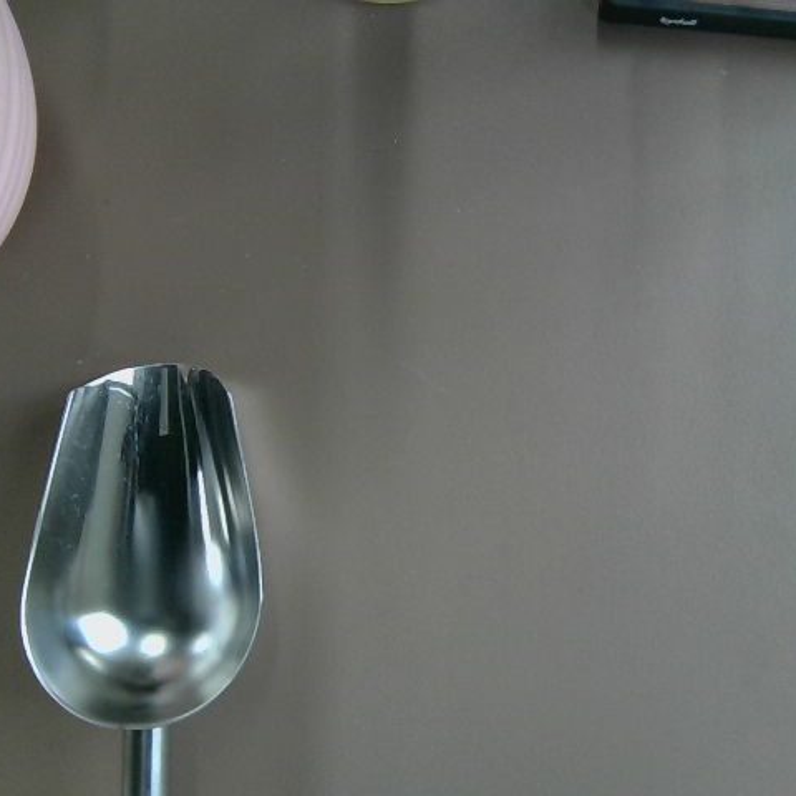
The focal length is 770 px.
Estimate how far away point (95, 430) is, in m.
0.326
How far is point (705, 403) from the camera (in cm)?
34.8
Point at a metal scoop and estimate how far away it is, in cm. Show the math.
Pixel: (141, 592)
Edge pixels: (114, 727), (190, 369)
Apparent size = sqrt((190 - 114)^2 + (727 - 369)^2) = 366 px
Actual size ≈ 14.9 cm
Distance from the camera = focal length * actual size / apparent size = 770 * 14.9 / 366 = 31.3 cm
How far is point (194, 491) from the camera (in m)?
0.327
